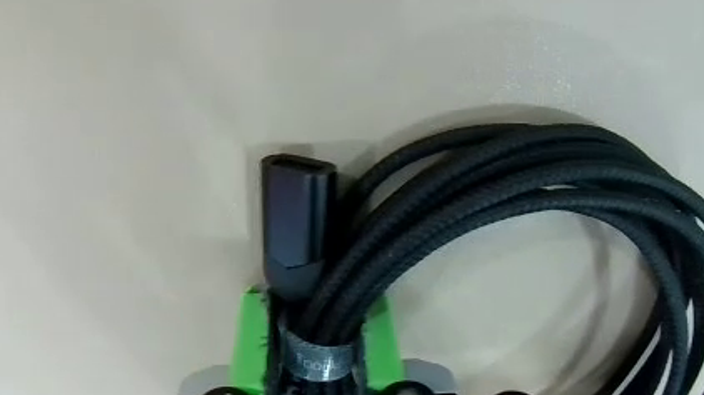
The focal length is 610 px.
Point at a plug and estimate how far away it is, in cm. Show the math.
Location: (291, 212)
Opposite edges: (298, 157), (298, 299)
Size in the image = 299 - 157 = 142 px
Actual size ≈ 3.2 cm
Distance = focal length · actual size / size in the image = 610 · 3.2 / 142 = 13.7 cm
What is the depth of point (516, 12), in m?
0.131
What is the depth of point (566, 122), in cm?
14.0
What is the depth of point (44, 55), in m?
0.130
